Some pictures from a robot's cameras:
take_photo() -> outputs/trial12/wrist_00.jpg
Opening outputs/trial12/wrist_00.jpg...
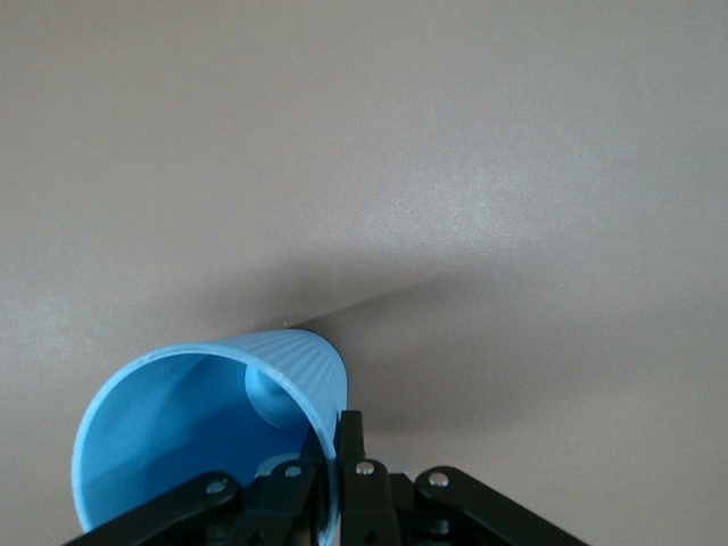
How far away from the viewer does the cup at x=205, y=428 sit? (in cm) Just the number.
21
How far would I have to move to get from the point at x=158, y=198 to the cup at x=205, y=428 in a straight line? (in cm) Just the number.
12
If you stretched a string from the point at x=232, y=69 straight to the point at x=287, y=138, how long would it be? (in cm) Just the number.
5
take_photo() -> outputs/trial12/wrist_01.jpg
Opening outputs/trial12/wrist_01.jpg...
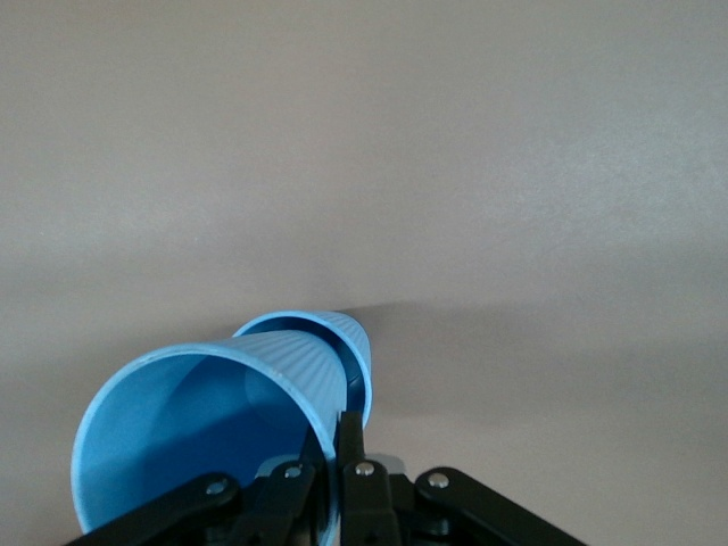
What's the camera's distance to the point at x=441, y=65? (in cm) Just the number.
31
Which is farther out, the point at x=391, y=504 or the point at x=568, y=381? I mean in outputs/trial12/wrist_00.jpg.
point at x=568, y=381
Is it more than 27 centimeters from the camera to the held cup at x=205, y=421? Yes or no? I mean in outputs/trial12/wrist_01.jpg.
no
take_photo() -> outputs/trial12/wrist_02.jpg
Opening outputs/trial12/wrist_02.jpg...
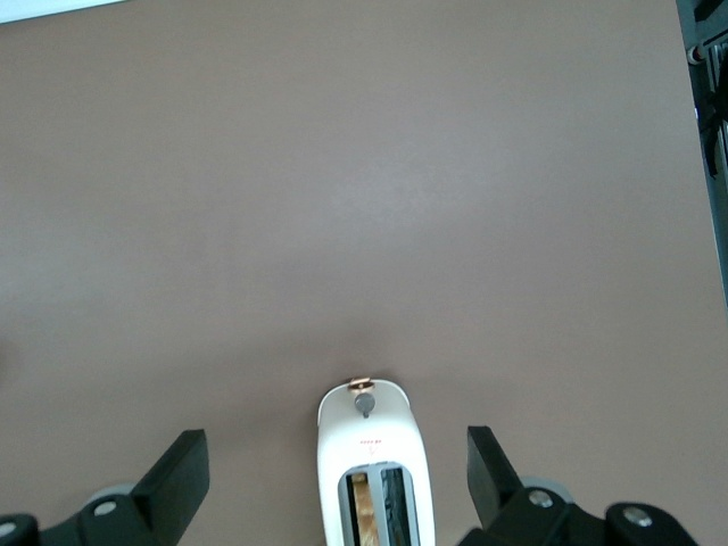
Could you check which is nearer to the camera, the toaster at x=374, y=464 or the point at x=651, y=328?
toaster at x=374, y=464
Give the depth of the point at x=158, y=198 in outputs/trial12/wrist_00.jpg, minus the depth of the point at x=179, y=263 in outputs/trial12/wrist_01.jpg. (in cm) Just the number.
-10
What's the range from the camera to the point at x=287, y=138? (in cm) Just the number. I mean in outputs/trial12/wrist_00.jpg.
23
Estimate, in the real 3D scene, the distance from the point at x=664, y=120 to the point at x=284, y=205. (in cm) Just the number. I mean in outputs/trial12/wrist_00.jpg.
19
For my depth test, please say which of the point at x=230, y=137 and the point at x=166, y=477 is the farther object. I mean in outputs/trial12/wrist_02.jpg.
point at x=230, y=137
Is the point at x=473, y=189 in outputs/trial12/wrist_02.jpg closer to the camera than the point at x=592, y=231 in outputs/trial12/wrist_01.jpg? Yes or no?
no
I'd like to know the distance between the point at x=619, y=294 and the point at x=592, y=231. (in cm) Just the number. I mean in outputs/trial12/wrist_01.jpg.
5
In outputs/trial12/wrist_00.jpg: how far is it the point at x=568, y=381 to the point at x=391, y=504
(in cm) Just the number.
16
